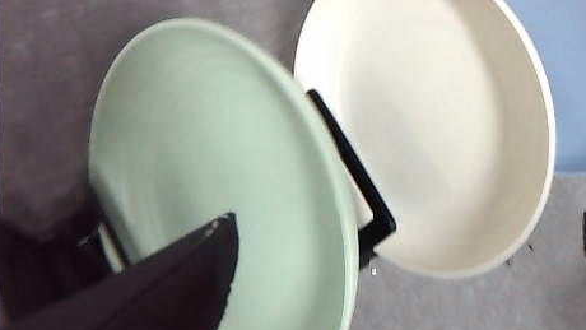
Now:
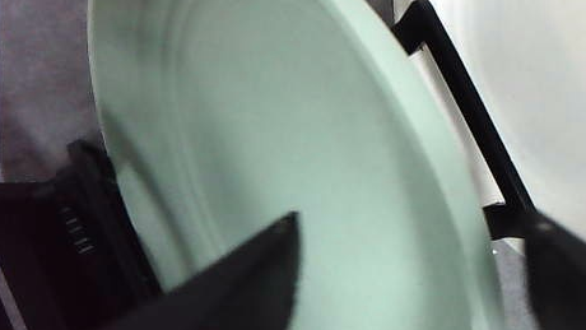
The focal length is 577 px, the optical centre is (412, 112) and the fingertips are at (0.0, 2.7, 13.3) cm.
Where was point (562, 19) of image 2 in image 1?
[398, 97]
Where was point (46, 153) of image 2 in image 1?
[39, 214]
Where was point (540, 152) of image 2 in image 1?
[397, 188]
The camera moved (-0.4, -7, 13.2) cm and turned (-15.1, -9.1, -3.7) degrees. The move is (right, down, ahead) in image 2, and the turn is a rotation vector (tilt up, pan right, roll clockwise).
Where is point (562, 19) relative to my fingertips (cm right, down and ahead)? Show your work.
Same point in image 1: (398, 97)
Lens distortion: small
Without the rotation = (398, 97) rotated by (15.1, 9.1, 3.7) degrees = (498, -59)
Parallax in y = -59 - 19 = -78 px
Pixels from centre = -59 - 112 = -171 px
Depth = (focal length * move down - pixels from centre * move ahead) / parallax = (577 * (-7) - (-171) * 13.2) / (-78) = (-4039 - (-2257.2)) / (-78) = -1781.8 / (-78) = 22.8 cm
Right of the camera = (x - centre x) * depth / focal length = (562 - 412) * 22.8 / 577 = 5.9 cm
Down from the camera = (y - centre y) * depth / focal length = (19 - 112) * 22.8 / 577 = -3.7 cm
Offset = (right, down, depth) - fingertips = (5.9, -3.7, 22.8) - (0.0, 2.7, 13.3) = (5.9, -6.4, 9.5) cm
Between the fingers? no
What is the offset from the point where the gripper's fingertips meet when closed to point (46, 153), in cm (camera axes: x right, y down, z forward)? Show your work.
Same point in image 1: (39, 214)
Lens distortion: small
Without the rotation = (39, 214) rotated by (15.1, 9.1, 3.7) degrees = (159, 39)
Parallax in y = 39 - 153 = -114 px
Pixels from centre = 39 - 112 = -73 px
Depth = (focal length * move down - pixels from centre * move ahead) / parallax = (577 * (-7) - (-73) * 13.2) / (-114) = (-4039 - (-963.6)) / (-114) = -3075.4 / (-114) = 27.0 cm
Right of the camera = (x - centre x) * depth / focal length = (46 - 412) * 27.0 / 577 = -17.1 cm
Down from the camera = (y - centre y) * depth / focal length = (153 - 112) * 27.0 / 577 = 1.9 cm
Offset = (right, down, depth) - fingertips = (-17.1, 1.9, 27.0) - (0.0, 2.7, 13.3) = (-17.1, -0.8, 13.7) cm
Between the fingers? no
